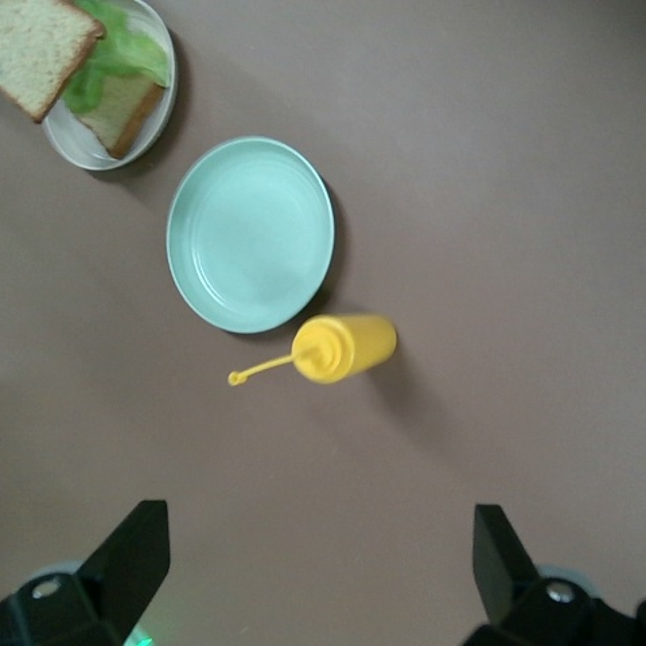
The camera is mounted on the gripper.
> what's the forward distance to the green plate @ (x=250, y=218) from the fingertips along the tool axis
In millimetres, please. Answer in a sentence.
Moving straight along its axis, the tool tip reaches the level of the green plate @ (x=250, y=218) after 406 mm.
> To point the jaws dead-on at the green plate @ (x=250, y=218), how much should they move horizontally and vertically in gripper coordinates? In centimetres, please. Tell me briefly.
Shift 10.1 cm to the left and 12.7 cm up.
